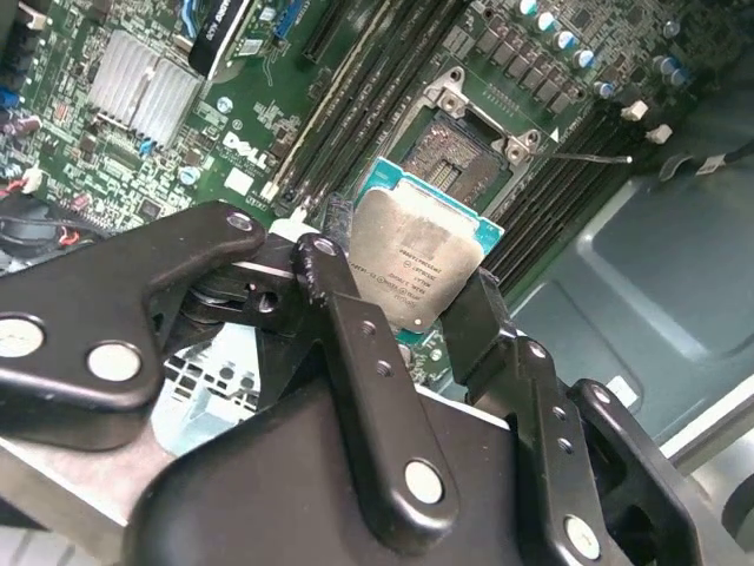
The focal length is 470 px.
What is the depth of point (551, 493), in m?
0.07
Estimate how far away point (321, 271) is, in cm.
10.0
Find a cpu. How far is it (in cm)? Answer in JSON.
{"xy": [418, 265], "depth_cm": 14.8}
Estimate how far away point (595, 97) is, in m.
0.25
